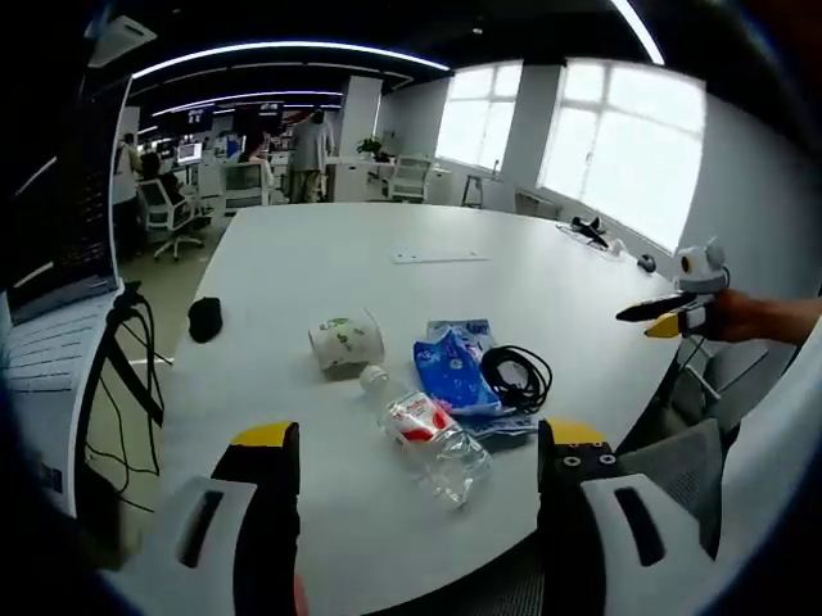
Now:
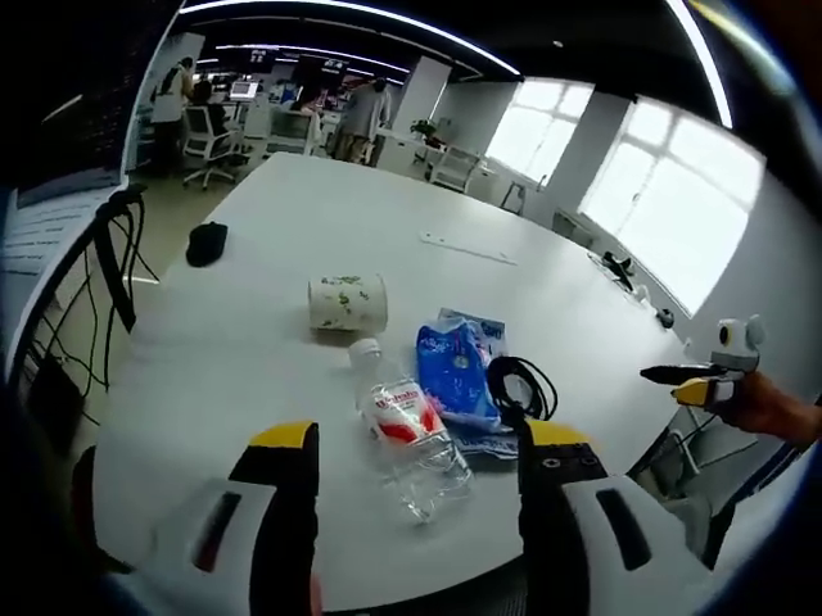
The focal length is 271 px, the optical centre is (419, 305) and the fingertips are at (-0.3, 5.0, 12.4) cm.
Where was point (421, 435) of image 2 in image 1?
[436, 432]
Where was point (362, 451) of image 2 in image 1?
[394, 458]
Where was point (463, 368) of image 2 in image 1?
[459, 369]
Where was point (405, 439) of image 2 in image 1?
[424, 439]
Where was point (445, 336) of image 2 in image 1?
[436, 346]
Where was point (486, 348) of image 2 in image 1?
[475, 345]
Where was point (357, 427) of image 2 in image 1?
[384, 440]
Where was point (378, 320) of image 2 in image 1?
[376, 349]
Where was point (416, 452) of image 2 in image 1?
[438, 447]
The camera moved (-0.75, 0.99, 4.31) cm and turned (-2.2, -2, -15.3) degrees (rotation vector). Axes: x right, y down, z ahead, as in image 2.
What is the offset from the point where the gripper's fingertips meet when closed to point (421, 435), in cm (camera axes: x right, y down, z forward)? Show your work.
Match in image 1: (436, 432)
Lens distortion: too large to triangulate
Depth ≈ 18.8 cm
Right of the camera ≈ 0.1 cm
Down from the camera ≈ 9.7 cm
From the fingertips = (right, down, depth) - fingertips = (0.1, 9.7, 18.8) - (-0.3, 5.0, 12.4) = (0.4, 4.7, 6.4) cm
Would closing now pinch that exact spot? no
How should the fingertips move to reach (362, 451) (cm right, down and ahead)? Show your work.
Match in image 1: (394, 458)
Lens distortion: too large to triangulate
Depth ≈ 21.0 cm
Right of the camera ≈ -5.0 cm
Down from the camera ≈ 12.8 cm
From the fingertips = (right, down, depth) - fingertips = (-5.0, 12.8, 21.0) - (-0.3, 5.0, 12.4) = (-4.7, 7.8, 8.6) cm
Would closing now pinch that exact spot? no
